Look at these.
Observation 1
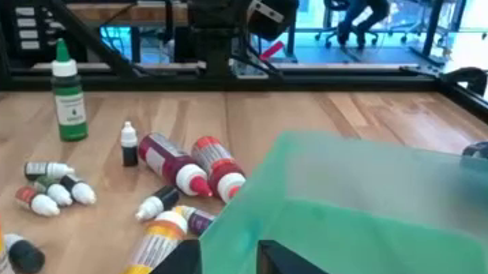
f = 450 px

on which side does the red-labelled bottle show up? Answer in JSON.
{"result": "left"}
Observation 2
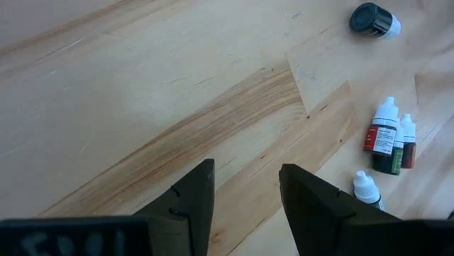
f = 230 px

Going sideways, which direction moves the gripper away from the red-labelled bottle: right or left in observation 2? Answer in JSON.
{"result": "left"}
